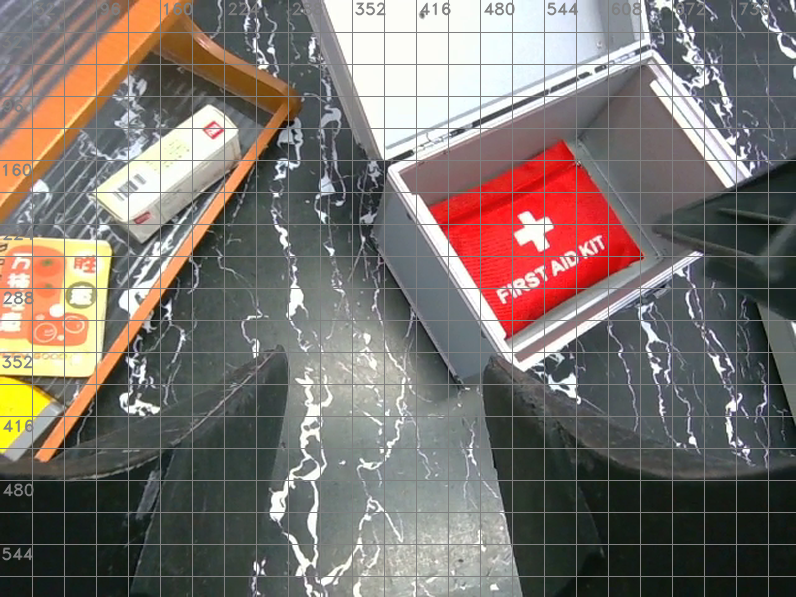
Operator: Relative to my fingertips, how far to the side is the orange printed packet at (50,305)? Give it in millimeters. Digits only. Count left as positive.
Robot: 254
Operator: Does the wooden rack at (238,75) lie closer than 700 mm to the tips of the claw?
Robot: yes
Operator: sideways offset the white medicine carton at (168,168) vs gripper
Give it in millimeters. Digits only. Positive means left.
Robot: 165
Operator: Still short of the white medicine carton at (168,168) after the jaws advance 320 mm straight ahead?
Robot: no
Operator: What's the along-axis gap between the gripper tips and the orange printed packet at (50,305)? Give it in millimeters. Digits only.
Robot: 148
